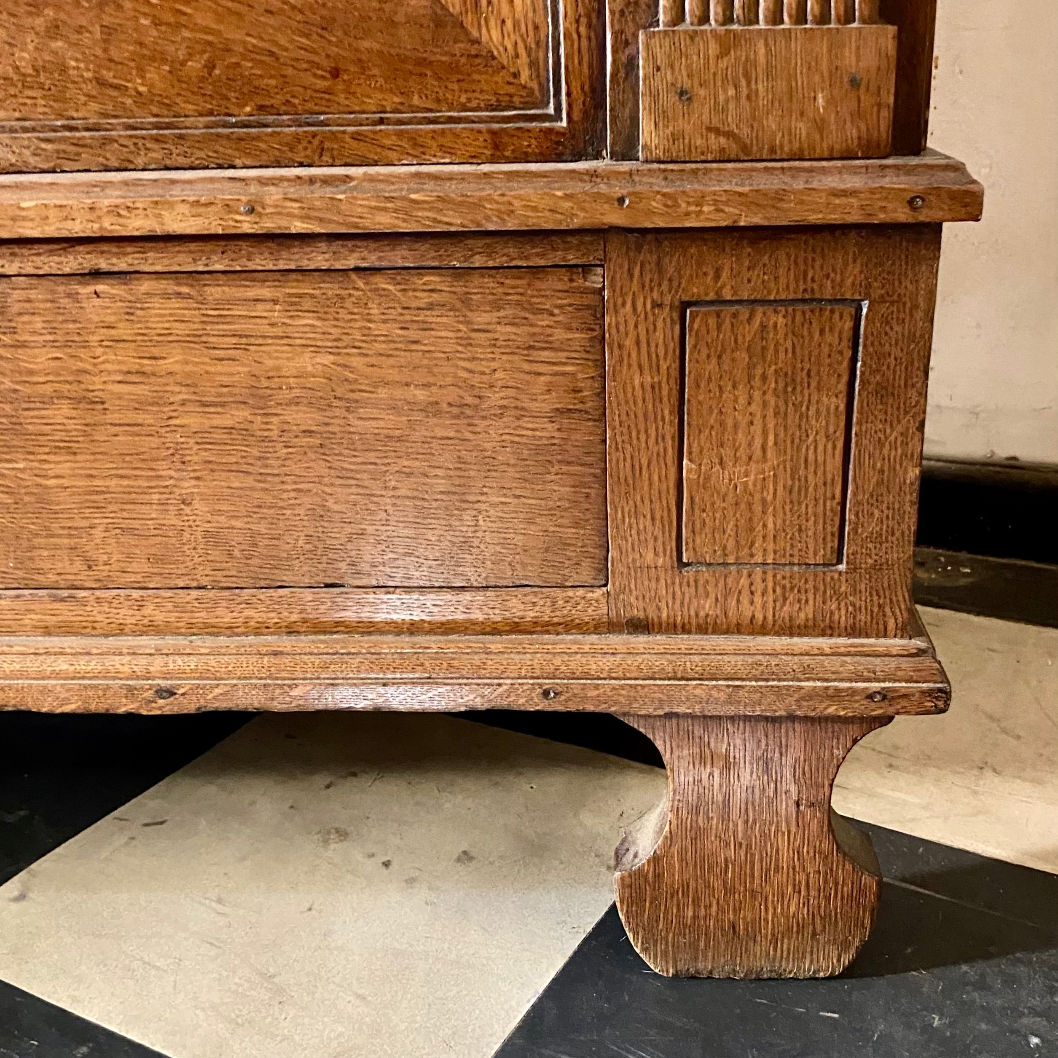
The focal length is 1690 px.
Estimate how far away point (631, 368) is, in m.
0.706
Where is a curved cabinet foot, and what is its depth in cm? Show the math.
Pixel: (748, 852)
Opposite edges: (735, 976), (761, 716)
Span in the image = sqrt((761 - 735)^2 + (976 - 716)^2) = 261 px
True span ≈ 12.0 cm
Distance = focal length * true span / span in the image = 1690 * 12.0 / 261 = 77.7 cm
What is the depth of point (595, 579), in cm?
74.0
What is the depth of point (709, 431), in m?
0.713
